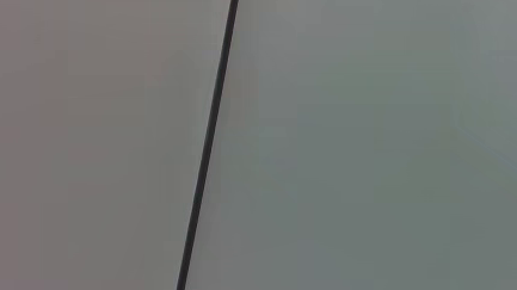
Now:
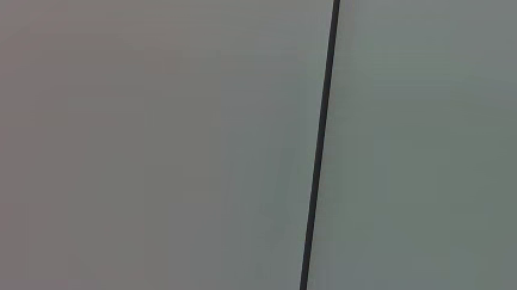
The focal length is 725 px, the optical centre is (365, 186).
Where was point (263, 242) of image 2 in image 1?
[134, 249]
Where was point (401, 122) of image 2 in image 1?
[300, 122]
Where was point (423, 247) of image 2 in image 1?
[316, 260]
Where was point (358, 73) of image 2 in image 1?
[256, 65]
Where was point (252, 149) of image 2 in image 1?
[128, 143]
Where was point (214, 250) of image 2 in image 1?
[74, 255]
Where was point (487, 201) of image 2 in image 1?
[389, 212]
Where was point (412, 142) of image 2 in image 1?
[311, 144]
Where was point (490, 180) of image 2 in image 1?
[393, 190]
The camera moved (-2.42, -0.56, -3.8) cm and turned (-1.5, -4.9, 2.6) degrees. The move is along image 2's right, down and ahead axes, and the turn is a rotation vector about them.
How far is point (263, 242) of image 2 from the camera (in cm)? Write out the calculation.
Match in image 1: (134, 249)
Lens distortion: small
Corrected for the turn = (134, 249) rotated by (1.5, 4.9, -2.6) degrees = (204, 237)
Shift in x = 204 - 263 = -59 px
Pixels from centre = 204 - 365 = -161 px
Depth = (focal length * move right - pixels from centre * move ahead) / shift = (725 * (-2.42) - (-161) * (-3.8)) / (-59) = (-1754.5 - 611.8) / (-59) = -2366.3 / (-59) = 40.1 cm
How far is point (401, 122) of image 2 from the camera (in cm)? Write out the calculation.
Match in image 1: (300, 122)
Lens distortion: small
Corrected for the turn = (300, 122) rotated by (1.5, 4.9, -2.6) degrees = (359, 105)
Shift in x = 359 - 401 = -42 px
Pixels from centre = 359 - 365 = -6 px
Depth = (focal length * move right - pixels from centre * move ahead) / shift = (725 * (-2.42) - (-6) * (-3.8)) / (-42) = (-1754.5 - 22.8) / (-42) = -1777.3 / (-42) = 42.3 cm
